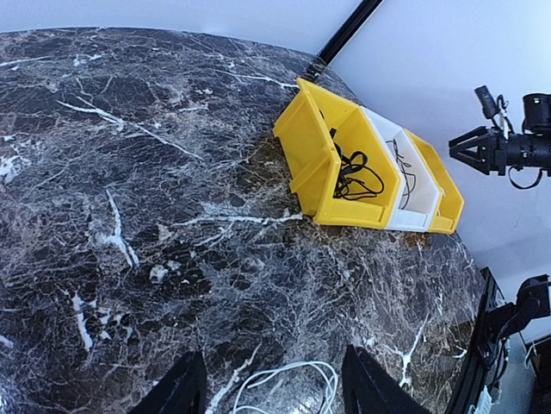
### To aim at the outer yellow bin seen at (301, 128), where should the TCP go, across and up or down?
3.6 centimeters to the right and 3.5 centimeters up in the tool frame.

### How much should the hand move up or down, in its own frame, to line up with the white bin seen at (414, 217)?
The up/down move of the end effector in its own frame that lines it up with the white bin seen at (414, 217) is 8.3 centimeters down.

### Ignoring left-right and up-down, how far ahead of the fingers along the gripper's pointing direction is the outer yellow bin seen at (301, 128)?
It's 28.6 centimeters.

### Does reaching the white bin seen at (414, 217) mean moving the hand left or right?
Right, that's it.

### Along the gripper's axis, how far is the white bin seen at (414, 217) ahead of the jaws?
28.9 centimeters or so.

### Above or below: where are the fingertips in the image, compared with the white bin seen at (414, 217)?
In the image, the fingertips are below the white bin seen at (414, 217).

